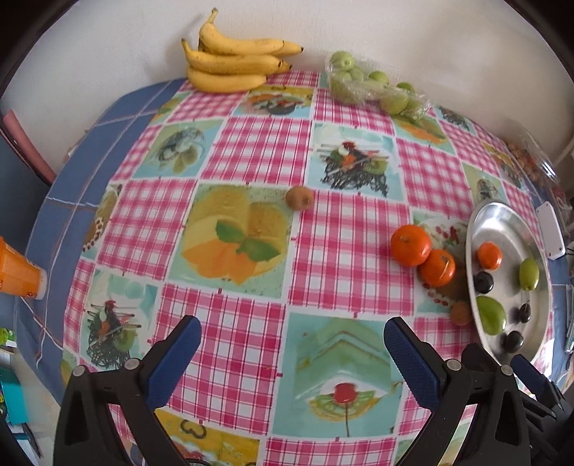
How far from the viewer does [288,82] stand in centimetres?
32.4

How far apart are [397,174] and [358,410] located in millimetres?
264

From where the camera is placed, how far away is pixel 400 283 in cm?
19.5

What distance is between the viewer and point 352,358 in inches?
6.68

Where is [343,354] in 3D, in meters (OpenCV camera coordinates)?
(0.045, 0.087, 0.171)

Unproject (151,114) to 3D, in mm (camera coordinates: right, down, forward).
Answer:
(-270, -269, 302)

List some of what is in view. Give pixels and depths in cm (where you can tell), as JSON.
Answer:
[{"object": "orange cup", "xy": [18, 269]}, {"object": "small brown fruit", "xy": [300, 196], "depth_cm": 20.0}, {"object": "desk", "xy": [251, 151], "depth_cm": 25.1}]

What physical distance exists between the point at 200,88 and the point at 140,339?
1.354 feet

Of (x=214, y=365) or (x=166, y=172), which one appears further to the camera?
(x=166, y=172)

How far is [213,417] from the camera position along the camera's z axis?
147 millimetres

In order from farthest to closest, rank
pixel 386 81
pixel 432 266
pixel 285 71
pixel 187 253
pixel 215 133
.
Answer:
pixel 285 71, pixel 386 81, pixel 215 133, pixel 187 253, pixel 432 266

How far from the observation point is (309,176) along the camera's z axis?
0.237 m

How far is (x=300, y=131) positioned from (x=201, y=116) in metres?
0.165

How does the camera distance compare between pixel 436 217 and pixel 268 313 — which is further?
pixel 436 217

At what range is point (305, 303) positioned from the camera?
0.188 meters

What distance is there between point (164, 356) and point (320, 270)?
15.3cm

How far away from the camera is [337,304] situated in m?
0.188

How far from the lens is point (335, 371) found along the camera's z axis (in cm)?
16.6
